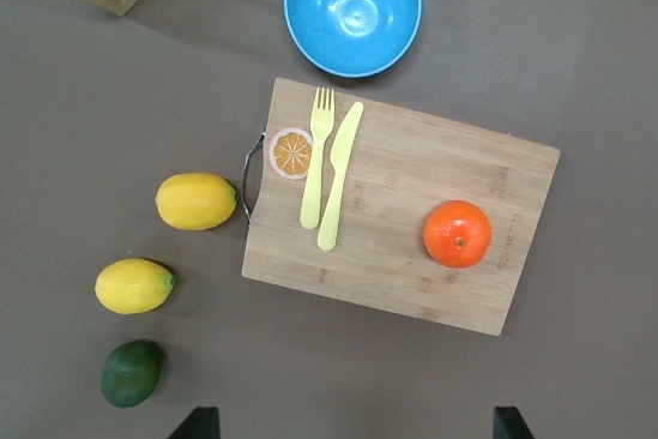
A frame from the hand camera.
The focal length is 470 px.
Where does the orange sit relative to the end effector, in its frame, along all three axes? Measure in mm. 82 to the right, 40 up and 334 forward
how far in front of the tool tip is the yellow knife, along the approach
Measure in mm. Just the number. 378
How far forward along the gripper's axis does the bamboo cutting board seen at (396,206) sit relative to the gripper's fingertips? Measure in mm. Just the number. 387
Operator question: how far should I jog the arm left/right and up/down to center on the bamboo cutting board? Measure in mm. 20 to the right and 69 up
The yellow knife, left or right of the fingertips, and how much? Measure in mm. 45 to the left
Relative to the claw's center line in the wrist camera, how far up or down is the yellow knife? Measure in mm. 103 up
